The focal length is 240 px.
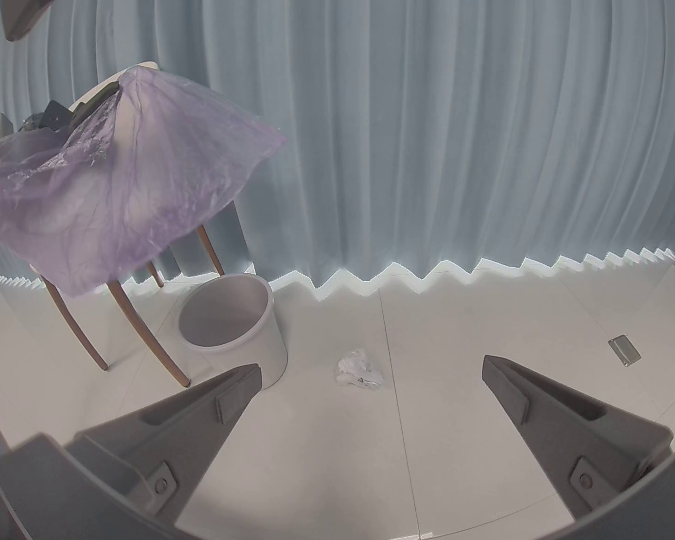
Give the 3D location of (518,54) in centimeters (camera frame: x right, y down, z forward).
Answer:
(43.7, -54.3, 35.2)

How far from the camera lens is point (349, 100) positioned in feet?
1.663

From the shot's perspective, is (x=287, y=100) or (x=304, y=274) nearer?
(x=287, y=100)

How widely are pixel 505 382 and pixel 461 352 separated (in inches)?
24.44

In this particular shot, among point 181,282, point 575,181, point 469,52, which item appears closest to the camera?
point 469,52

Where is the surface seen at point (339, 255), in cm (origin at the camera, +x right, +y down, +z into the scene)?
(0.5, -4.9, 84.4)

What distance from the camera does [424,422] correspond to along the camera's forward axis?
480 mm

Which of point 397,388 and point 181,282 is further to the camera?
point 181,282

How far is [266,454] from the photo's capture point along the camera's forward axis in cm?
46.6

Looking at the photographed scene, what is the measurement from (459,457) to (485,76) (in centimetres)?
91.8

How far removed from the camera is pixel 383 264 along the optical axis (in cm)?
83.2

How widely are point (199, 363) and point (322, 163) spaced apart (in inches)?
26.93

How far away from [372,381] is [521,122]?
0.797 meters

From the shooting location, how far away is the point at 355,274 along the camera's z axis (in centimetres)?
85.3

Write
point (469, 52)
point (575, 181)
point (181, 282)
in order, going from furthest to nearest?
point (181, 282), point (575, 181), point (469, 52)

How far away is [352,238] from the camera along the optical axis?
76.9cm

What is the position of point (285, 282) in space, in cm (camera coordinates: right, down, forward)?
(-19.3, 4.8, 90.5)

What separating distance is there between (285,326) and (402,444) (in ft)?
1.522

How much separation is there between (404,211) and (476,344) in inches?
18.08

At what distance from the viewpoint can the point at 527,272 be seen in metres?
0.775

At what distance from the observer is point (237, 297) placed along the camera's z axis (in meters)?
0.644

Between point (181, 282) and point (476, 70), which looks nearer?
point (476, 70)

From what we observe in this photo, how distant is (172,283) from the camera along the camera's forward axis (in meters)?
0.951
